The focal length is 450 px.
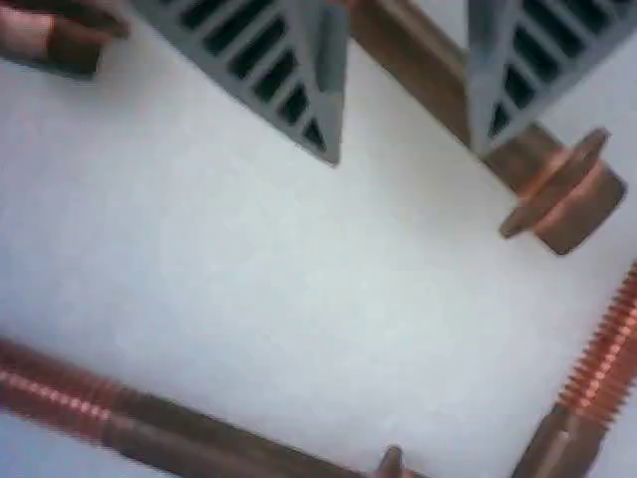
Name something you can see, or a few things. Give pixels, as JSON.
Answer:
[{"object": "copper bolt", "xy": [563, 194]}]

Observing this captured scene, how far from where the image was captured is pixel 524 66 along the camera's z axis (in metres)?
0.087

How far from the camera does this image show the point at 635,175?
6.73 inches

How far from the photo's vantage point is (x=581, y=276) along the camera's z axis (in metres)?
0.173

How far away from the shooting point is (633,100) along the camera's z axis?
0.169m
